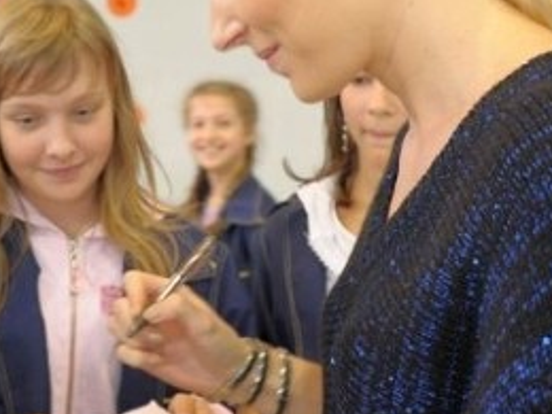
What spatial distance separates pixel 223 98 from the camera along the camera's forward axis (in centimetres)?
383

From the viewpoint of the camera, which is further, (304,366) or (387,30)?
(304,366)

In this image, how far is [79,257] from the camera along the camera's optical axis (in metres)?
1.61

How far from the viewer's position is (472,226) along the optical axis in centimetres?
76

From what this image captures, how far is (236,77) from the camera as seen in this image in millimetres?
6762

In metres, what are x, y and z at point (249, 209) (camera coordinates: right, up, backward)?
(-0.09, -0.01, -3.73)

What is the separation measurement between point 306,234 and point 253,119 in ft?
6.09

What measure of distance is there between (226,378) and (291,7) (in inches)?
22.3

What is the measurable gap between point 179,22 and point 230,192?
3.17 meters

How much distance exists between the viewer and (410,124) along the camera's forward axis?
99 cm

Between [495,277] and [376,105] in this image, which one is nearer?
[495,277]

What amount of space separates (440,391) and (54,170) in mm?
908

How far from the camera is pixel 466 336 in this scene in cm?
78

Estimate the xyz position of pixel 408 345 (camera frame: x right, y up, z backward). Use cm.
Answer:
(9, -10, -80)

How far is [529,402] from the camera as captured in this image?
69 cm

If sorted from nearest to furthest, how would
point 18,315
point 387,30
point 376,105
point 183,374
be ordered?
1. point 387,30
2. point 183,374
3. point 18,315
4. point 376,105

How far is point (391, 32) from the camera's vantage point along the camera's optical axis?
881 millimetres

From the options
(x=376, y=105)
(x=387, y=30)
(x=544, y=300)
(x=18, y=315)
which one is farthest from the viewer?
(x=376, y=105)

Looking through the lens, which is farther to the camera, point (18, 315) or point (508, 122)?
point (18, 315)

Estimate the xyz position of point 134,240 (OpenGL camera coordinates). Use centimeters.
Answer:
(-21, -5, -162)

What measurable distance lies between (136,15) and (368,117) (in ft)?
16.3

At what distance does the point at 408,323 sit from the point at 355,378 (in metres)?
0.08

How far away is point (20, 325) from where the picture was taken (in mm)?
1515
